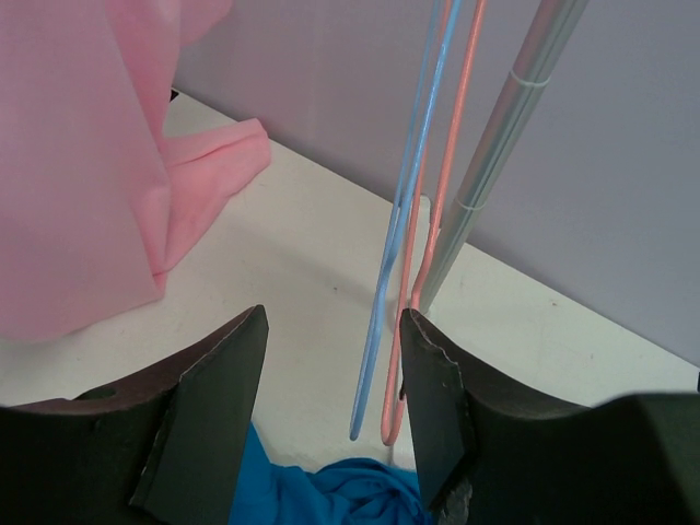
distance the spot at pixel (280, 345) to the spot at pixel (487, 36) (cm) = 40.0
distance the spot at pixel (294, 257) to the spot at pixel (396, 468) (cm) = 28.9
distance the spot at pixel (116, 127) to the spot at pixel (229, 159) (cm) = 24.0
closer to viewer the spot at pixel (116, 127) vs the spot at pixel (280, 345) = spot at pixel (116, 127)
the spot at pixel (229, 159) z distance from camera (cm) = 62.9
